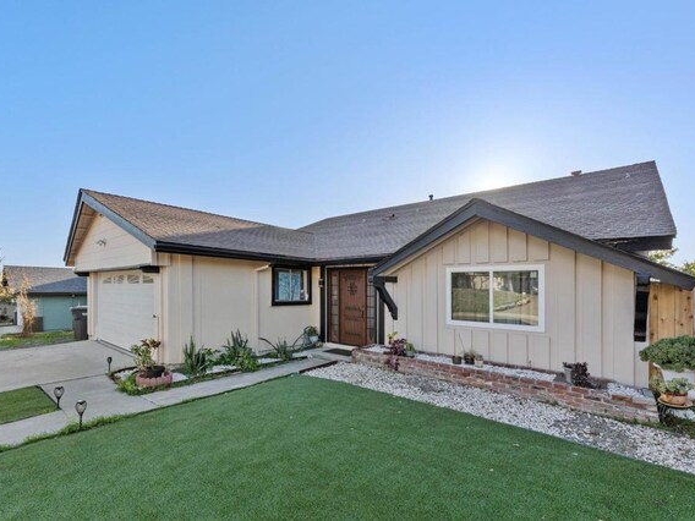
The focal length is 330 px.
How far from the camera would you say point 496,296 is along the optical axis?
6.54 m

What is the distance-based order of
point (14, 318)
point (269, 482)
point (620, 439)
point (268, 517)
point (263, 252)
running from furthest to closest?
point (14, 318), point (263, 252), point (620, 439), point (269, 482), point (268, 517)

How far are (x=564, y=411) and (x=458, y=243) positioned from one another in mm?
3551

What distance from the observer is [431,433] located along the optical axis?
163 inches

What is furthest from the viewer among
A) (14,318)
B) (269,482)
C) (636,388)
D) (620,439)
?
(14,318)

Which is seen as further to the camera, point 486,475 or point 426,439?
point 426,439

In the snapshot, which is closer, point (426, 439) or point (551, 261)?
point (426, 439)

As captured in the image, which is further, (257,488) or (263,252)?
(263,252)

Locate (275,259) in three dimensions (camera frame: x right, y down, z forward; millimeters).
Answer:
(-1966, -14, 9215)

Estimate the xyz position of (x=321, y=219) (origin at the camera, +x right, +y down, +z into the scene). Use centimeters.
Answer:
(-129, -206, 1664)

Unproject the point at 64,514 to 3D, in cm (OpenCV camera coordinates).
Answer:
(-237, 213, 285)

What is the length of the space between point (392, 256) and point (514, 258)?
98.3 inches

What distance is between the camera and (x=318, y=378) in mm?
6739

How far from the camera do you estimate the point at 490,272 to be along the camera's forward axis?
6.60 meters

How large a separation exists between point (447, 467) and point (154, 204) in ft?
35.7

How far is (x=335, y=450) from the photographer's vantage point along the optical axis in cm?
376

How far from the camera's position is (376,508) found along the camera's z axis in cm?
276

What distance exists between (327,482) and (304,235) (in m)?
10.3

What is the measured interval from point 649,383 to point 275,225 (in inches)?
468

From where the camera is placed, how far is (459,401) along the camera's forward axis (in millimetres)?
5335

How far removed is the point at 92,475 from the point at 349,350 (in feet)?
21.7

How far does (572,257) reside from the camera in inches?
228

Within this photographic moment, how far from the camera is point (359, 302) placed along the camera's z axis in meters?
9.56
